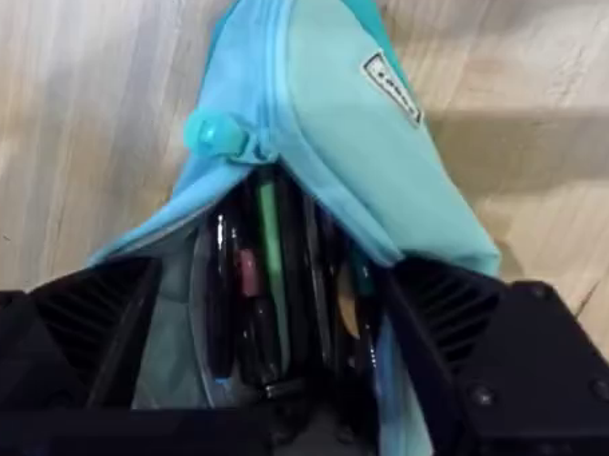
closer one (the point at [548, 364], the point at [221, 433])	the point at [221, 433]
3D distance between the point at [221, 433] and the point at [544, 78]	20 centimetres
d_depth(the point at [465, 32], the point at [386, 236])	4 centimetres
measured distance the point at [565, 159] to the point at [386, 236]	10 centimetres
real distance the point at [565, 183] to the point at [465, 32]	8 centimetres
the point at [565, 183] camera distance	23 centimetres
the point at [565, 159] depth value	23 centimetres
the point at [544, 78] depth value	22 centimetres
